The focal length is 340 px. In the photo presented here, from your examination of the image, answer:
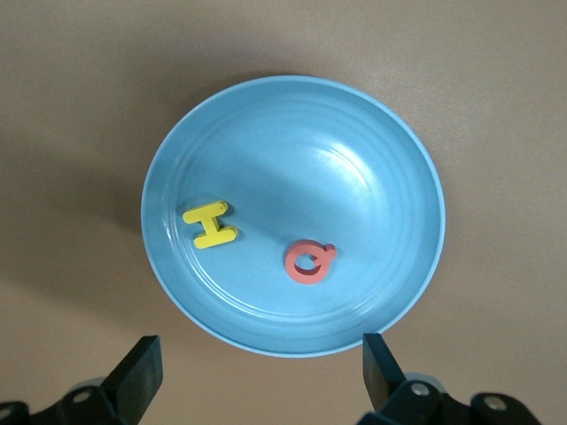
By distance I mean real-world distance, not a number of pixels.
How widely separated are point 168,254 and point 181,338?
8.9 centimetres

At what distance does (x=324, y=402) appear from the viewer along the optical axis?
11.83 inches

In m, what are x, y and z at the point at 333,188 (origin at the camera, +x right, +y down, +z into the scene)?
(0.032, -0.017, 0.232)

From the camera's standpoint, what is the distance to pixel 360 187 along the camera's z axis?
0.231 m

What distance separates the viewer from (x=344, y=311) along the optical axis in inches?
10.09

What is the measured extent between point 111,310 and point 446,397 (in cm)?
26.4

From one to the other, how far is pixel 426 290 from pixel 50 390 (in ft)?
1.137

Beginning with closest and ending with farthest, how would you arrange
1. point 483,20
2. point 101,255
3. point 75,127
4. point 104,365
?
point 483,20
point 75,127
point 101,255
point 104,365

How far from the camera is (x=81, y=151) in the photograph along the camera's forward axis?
23.8cm

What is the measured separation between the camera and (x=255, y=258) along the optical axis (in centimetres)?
25.2

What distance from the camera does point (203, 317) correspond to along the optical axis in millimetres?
254

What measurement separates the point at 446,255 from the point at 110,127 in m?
0.252

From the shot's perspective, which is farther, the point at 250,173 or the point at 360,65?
the point at 250,173

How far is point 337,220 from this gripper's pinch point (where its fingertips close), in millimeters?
104

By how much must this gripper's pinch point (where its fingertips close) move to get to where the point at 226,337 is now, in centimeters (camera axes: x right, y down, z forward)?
(-3.3, 3.3, 9.1)

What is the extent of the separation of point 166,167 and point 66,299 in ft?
0.519

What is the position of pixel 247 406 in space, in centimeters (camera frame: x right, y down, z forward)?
(-3.4, 17.5, 30.8)

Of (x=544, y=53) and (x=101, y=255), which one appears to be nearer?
(x=544, y=53)

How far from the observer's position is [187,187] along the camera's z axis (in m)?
0.234

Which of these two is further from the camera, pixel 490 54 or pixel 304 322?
pixel 304 322

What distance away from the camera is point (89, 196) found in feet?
0.815

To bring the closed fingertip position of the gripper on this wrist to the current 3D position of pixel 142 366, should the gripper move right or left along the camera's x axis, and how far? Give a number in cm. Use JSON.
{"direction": "left", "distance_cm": 4.3}

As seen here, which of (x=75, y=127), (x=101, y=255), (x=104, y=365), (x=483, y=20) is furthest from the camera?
(x=104, y=365)

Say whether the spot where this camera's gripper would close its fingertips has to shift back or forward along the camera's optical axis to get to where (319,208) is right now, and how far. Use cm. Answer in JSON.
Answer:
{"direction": "forward", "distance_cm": 7.3}

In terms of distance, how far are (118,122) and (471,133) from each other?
0.763ft

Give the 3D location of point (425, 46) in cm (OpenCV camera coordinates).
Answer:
(8.4, -10.0, 20.4)

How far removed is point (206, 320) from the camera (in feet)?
0.835
